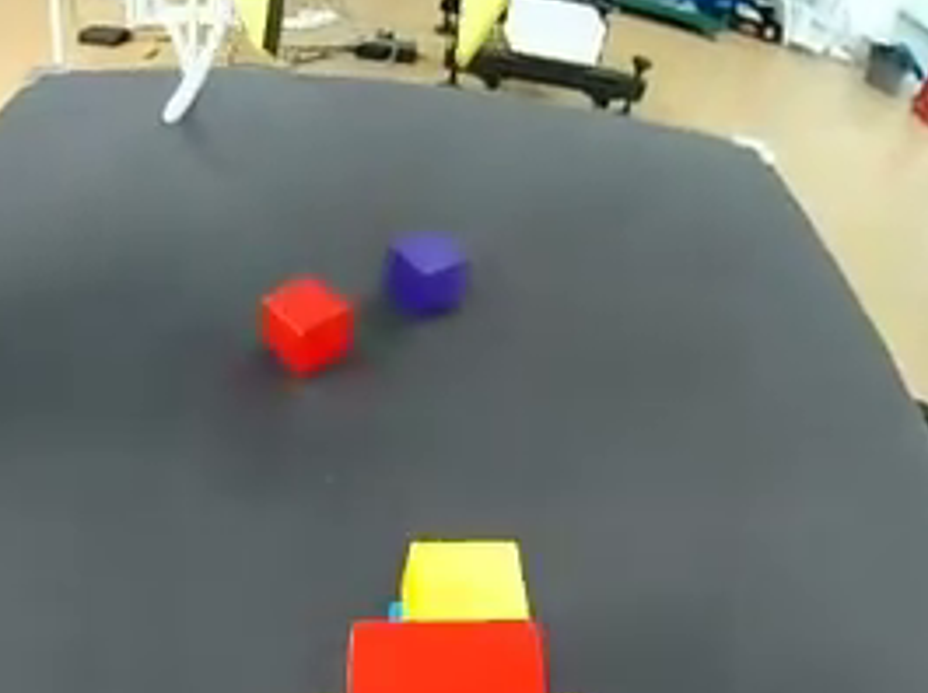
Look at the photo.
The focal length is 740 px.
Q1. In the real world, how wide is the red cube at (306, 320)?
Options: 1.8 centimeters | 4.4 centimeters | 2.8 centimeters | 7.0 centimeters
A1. 4.4 centimeters

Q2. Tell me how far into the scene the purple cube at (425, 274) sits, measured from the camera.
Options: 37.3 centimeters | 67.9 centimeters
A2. 37.3 centimeters

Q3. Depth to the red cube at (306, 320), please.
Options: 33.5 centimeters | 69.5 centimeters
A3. 33.5 centimeters

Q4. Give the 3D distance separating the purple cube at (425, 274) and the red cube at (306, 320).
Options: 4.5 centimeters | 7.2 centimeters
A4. 7.2 centimeters

